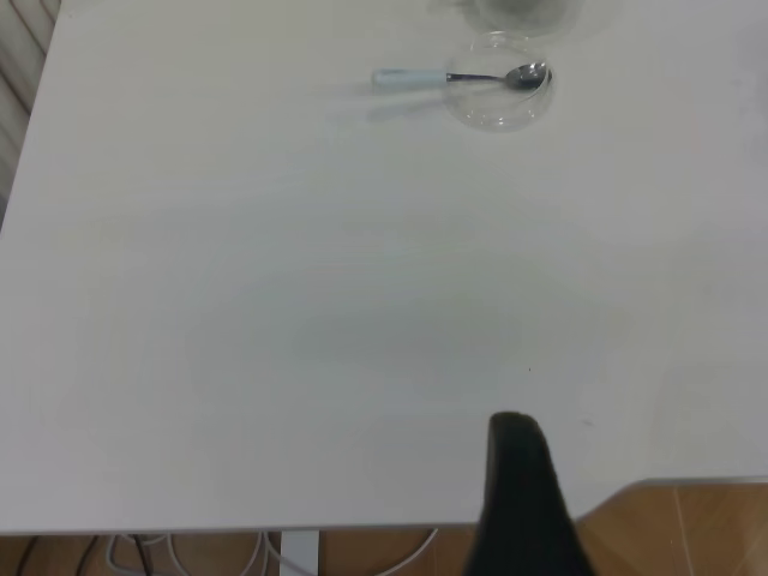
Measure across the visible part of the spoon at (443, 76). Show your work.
Actual size ~ 13.8 cm
Edge pixels: (372, 76), (547, 76)
Size in the image = 547 - 372 = 175 px
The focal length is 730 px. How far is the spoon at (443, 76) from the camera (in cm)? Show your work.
Distance = focal length * actual size / size in the image = 730 * 13.8 / 175 = 57.6 cm
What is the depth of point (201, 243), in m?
0.531
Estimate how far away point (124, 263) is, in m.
0.527
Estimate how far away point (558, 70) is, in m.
0.585
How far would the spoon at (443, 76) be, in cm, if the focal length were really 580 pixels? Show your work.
Distance = focal length * actual size / size in the image = 580 * 13.8 / 175 = 45.7 cm
